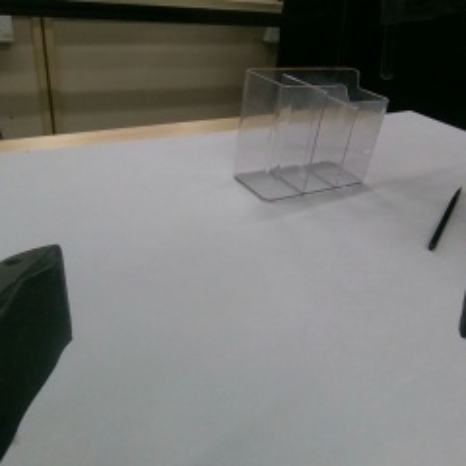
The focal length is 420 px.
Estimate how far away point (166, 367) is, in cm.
20.9
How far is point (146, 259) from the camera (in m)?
0.282
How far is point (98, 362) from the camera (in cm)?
20.7
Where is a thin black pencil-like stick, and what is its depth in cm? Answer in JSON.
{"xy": [453, 200], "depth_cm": 40.7}
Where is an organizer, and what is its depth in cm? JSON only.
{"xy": [309, 115], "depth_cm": 34.2}
